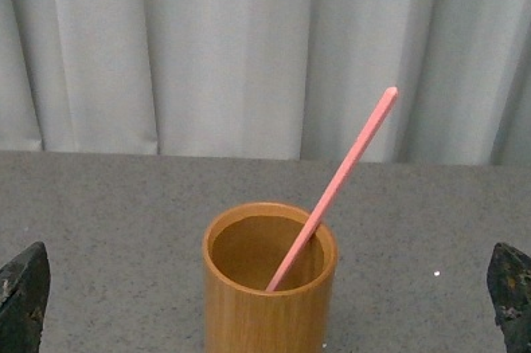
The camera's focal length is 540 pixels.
**For a straight-on approach to the holder @ (268, 333), what lateral and vertical repositioning does the gripper need first?
[A] right by 0.9 inches / down by 7.1 inches
[B] left by 0.9 inches / up by 7.1 inches
[C] right by 0.9 inches / up by 7.1 inches
[D] left by 0.9 inches / down by 7.1 inches**
[A] right by 0.9 inches / down by 7.1 inches

**In 3D, how far are the fingertips from the pink chopstick @ (343, 177)?
[A] 4.3 inches
[B] 0.9 inches
[C] 2.0 inches
[D] 9.2 inches**
[D] 9.2 inches

**How far forward is the holder @ (268, 333), measured from the fingertips along where the gripper points?
[A] 10.7 inches
[B] 5.2 inches
[C] 21.7 inches
[D] 44.3 inches**
[B] 5.2 inches

